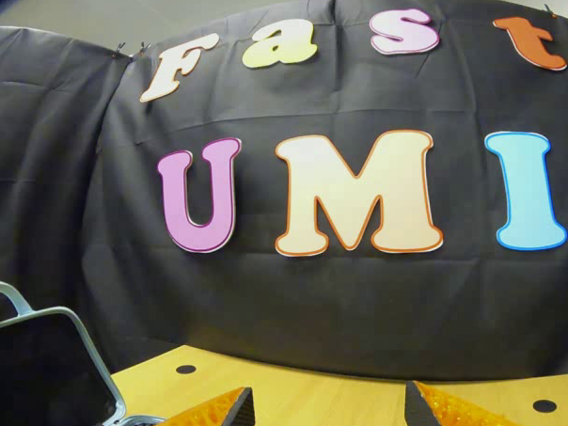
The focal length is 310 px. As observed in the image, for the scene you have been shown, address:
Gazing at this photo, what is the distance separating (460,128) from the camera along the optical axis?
57.8 cm

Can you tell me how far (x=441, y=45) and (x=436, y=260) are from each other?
0.661 meters

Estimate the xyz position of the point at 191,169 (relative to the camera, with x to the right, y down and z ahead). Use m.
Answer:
(-0.253, -0.139, 0.787)

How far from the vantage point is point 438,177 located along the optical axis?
580 millimetres

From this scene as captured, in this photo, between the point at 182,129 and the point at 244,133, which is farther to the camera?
the point at 182,129

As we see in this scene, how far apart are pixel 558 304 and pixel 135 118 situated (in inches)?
54.29

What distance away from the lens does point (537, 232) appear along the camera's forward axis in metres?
0.468

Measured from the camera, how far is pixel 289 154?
694 mm

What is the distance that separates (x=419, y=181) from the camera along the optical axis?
59.2cm

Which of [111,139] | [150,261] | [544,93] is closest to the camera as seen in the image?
[544,93]

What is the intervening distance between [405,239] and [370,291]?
150mm

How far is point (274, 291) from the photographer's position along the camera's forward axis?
67.1 centimetres

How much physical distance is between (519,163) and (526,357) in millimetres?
513

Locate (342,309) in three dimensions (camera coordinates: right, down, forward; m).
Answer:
(0.127, 0.240, 0.613)

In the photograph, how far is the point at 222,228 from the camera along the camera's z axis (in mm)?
717

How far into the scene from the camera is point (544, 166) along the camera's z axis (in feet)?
1.574

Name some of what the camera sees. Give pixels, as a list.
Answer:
- lid (28, 384)

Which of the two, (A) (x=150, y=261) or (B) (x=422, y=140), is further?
(A) (x=150, y=261)
